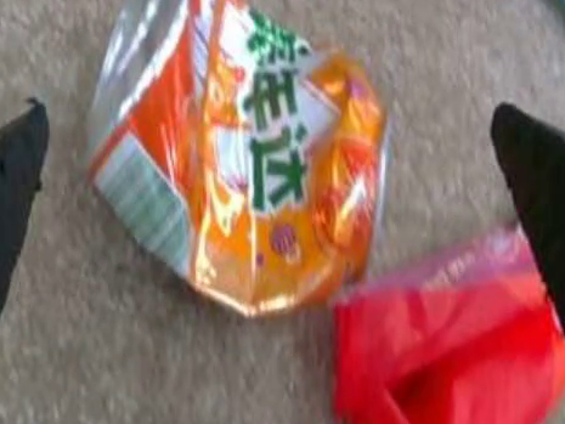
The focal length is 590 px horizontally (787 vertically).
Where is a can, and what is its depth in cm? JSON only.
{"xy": [238, 173], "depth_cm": 21.0}
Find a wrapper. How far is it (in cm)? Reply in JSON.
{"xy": [442, 378], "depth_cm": 19.7}
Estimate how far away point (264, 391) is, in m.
0.205
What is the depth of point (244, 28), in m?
0.232
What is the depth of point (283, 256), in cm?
19.8
